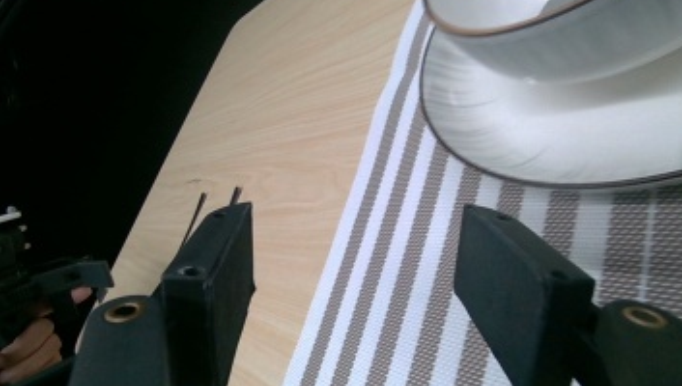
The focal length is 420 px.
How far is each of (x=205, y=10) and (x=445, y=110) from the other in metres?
1.366

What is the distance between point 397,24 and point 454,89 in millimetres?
139

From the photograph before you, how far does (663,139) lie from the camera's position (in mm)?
144

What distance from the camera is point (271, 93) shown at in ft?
1.530

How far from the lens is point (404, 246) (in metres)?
0.223

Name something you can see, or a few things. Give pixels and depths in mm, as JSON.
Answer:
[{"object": "bowl", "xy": [572, 20], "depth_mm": 120}]

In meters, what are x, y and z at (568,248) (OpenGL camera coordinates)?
(0.086, -0.021, -0.163)

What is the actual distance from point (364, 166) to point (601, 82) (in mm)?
140

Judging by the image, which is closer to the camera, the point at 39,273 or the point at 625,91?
the point at 625,91

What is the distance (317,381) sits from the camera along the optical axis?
0.221 metres

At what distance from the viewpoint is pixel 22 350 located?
1.097 feet

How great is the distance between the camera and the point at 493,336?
0.087 meters

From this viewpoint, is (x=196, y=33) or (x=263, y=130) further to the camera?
(x=196, y=33)

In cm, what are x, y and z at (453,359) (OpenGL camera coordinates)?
(4.6, -6.9, -17.5)

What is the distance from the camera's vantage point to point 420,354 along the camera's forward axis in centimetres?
18.7

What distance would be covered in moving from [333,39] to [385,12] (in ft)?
0.231

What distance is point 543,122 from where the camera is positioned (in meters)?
0.189

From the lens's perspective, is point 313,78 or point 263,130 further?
point 263,130
